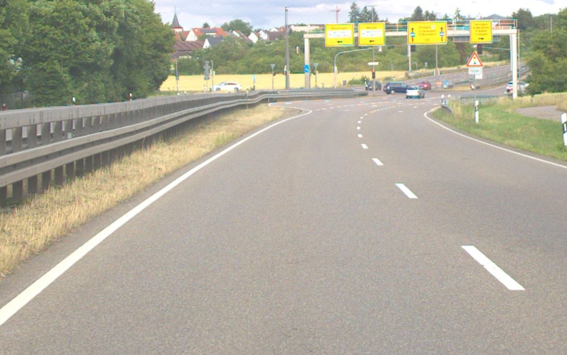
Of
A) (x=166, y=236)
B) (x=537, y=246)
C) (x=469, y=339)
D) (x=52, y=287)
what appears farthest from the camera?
(x=166, y=236)

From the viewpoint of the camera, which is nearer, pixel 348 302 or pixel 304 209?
pixel 348 302

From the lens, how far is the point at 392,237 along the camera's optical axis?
62.2ft

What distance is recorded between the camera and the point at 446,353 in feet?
35.3

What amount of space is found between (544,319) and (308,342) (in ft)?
6.36

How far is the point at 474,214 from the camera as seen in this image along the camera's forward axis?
73.8ft

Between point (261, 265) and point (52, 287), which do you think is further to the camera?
point (261, 265)

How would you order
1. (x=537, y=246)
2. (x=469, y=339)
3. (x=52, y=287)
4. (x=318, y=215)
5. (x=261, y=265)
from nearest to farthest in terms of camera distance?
1. (x=469, y=339)
2. (x=52, y=287)
3. (x=261, y=265)
4. (x=537, y=246)
5. (x=318, y=215)

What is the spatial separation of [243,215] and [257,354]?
37.0ft

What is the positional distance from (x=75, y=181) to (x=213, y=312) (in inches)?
576

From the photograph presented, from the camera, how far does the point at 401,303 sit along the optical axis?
13276 mm

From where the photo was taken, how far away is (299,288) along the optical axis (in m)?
14.2

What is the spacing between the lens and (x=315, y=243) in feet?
59.5

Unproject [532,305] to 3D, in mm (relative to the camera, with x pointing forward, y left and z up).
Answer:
(13065, -1747, -890)

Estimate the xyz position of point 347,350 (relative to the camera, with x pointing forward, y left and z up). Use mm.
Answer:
(10927, -374, -1001)

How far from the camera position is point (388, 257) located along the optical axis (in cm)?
1679

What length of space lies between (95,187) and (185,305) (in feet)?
40.8

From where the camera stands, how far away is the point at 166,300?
13336 millimetres

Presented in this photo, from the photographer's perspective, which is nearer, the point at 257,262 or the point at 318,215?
the point at 257,262

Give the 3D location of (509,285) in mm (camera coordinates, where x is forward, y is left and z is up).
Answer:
(14416, -1747, -828)

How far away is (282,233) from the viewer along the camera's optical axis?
759 inches

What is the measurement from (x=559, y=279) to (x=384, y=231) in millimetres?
5058

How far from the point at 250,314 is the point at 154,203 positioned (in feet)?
37.8
